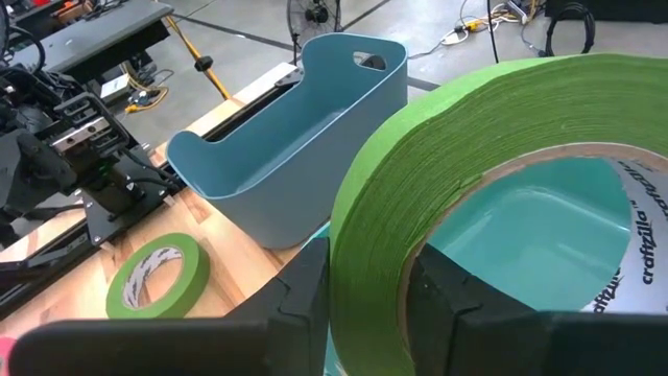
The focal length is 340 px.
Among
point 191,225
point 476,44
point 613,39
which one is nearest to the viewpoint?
point 191,225

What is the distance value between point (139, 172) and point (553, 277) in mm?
551

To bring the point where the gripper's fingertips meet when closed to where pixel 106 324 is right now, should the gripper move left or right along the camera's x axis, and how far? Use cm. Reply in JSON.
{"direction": "left", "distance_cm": 3.4}

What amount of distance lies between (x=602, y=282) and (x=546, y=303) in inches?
1.81

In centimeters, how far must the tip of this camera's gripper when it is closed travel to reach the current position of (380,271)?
2.5

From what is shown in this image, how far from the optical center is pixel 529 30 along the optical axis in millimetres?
2034

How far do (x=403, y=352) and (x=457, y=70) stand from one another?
2.181 m

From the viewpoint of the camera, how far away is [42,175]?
290 mm

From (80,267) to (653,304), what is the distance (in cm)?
60.5

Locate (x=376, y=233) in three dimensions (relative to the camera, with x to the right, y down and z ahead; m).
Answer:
(0.011, 0.010, 0.082)

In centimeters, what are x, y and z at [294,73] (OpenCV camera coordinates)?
(-6.9, -22.1, 64.2)

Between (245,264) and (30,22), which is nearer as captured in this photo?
(245,264)

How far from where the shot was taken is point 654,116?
75 millimetres

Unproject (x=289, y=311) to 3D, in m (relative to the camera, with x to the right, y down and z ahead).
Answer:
(-0.007, 0.021, 0.059)

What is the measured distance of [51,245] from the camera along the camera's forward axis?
1.684 feet

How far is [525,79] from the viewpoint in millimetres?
72

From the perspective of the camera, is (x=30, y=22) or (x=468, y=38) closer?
(x=468, y=38)

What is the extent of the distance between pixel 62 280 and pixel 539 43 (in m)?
2.352

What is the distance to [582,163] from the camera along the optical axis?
0.284m

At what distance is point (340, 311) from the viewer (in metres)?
0.087

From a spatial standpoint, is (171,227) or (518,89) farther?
(171,227)

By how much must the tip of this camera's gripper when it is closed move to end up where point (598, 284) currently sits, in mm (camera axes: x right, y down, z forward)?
(196, 54, 149)

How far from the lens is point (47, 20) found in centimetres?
291.2

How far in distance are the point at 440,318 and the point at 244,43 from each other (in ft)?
12.936

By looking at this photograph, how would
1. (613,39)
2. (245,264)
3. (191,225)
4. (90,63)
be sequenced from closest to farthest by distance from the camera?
(245,264) → (191,225) → (90,63) → (613,39)

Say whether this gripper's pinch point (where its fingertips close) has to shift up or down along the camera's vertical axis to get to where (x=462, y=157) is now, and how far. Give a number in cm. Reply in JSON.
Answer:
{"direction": "up", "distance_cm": 2.6}

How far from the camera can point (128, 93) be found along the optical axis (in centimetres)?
332.2
